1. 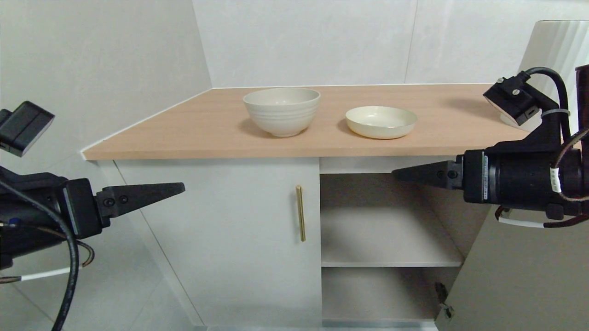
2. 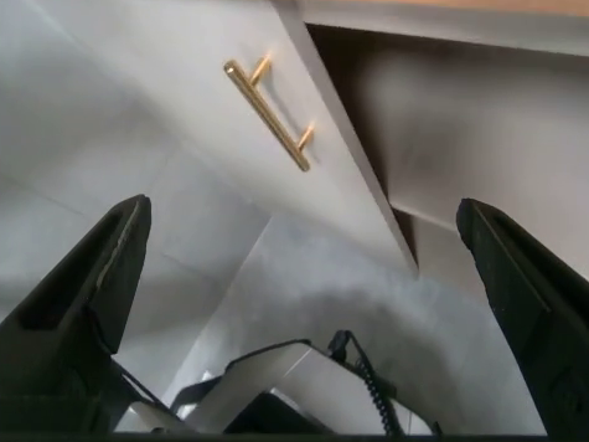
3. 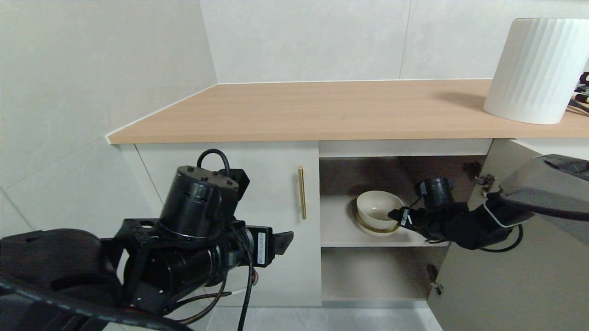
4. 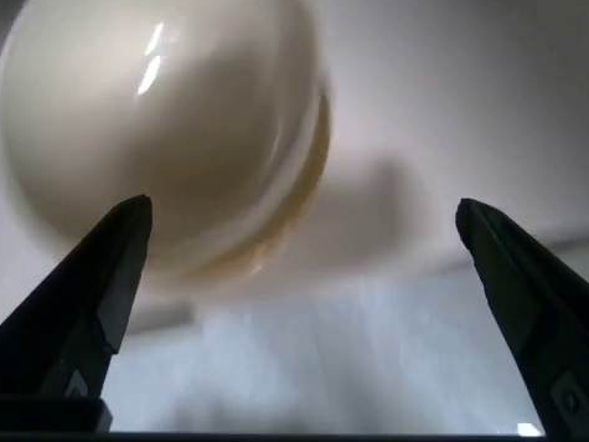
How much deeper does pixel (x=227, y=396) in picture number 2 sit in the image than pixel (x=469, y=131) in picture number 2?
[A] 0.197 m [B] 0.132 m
A

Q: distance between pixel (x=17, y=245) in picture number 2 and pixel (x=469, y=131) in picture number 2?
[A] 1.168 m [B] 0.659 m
B

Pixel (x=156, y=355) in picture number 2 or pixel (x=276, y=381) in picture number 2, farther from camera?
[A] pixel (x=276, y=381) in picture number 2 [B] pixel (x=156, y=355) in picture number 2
B

